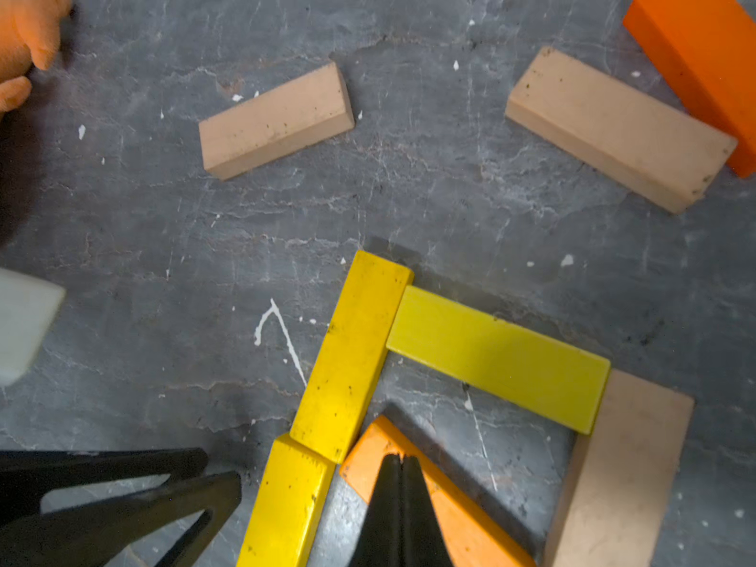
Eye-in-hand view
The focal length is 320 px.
The real width of the pale yellow bar is roughly 2.9 centimetres.
In the real world, the longest dimension of the pale yellow bar is about 8.9 centimetres.
The pale yellow bar lies at roughly 13.7 centimetres from the camera.
